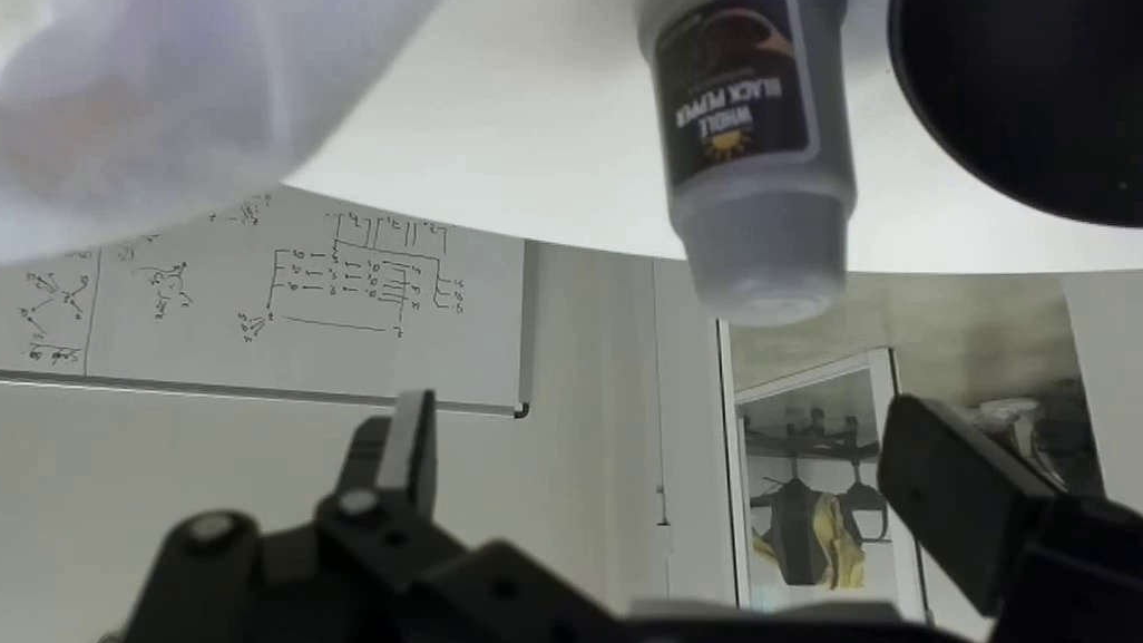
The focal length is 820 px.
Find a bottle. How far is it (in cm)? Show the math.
Position in the image: (741, 21)
Edges: (662, 139), (848, 130)
Size in the image = sqrt((848 - 662)**2 + (139 - 130)**2) = 186 px
Physical size ~ 3.6 cm
Distance = focal length * physical size / size in the image = 820 * 3.6 / 186 = 15.9 cm
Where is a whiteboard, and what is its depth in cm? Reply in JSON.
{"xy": [310, 298], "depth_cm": 140.8}
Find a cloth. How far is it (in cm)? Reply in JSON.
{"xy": [231, 27], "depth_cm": 9.8}
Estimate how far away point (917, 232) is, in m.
0.314
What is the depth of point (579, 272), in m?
1.609
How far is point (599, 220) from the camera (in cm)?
30.6
